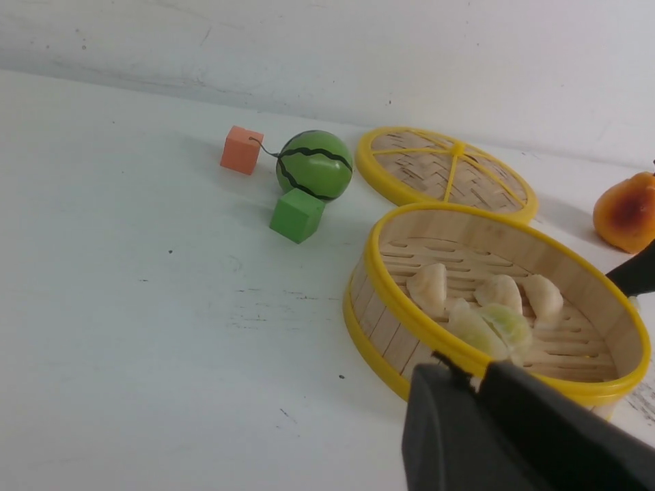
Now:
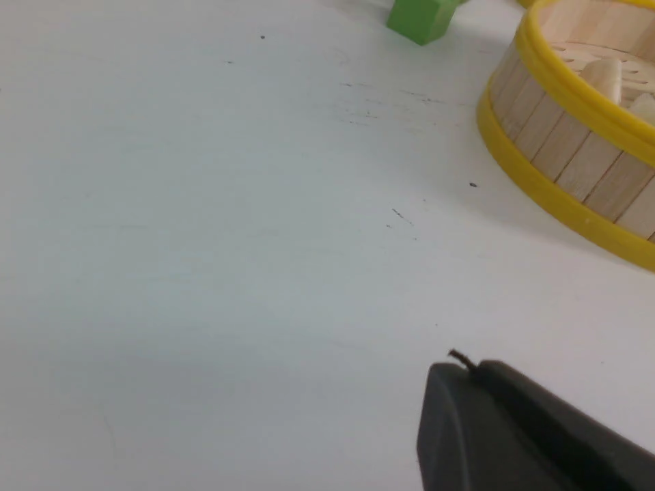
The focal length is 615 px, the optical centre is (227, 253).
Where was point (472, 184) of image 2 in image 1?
[341, 376]
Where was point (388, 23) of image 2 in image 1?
[271, 225]
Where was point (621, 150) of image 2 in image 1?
[441, 356]
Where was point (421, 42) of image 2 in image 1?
[297, 241]
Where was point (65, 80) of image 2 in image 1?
[8, 316]
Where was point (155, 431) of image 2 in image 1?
out of view
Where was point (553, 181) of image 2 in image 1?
[399, 374]
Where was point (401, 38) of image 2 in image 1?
[282, 237]
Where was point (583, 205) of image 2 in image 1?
hidden
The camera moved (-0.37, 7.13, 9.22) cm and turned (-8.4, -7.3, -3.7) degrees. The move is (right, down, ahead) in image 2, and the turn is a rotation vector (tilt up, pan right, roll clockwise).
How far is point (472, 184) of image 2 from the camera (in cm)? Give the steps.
In image 1: (341, 376)
Lens distortion: small
Corrected for the turn = (341, 376) rotated by (8.4, 7.3, 3.7) degrees = (416, 296)
Shift in y = 296 − 184 = 112 px
Pixels from centre = 296 − 253 = 43 px
Depth = (focal length × move down − pixels from centre × move ahead) ÷ shift = (615 × 7.13 − 43 × 9.22) ÷ 112 = (4384.95 − 396.46) ÷ 112 = 3988.49 ÷ 112 = 35.6 cm
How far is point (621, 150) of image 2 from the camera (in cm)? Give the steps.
In image 1: (441, 356)
Lens distortion: small
Corrected for the turn = (441, 356) rotated by (8.4, 7.3, 3.7) degrees = (525, 285)
Shift in y = 285 − 150 = 135 px
Pixels from centre = 285 − 253 = 32 px
Depth = (focal length × move down − pixels from centre × move ahead) ÷ shift = (615 × 7.13 − 32 × 9.22) ÷ 135 = (4384.95 − 295.04) ÷ 135 = 4089.91 ÷ 135 = 30.3 cm
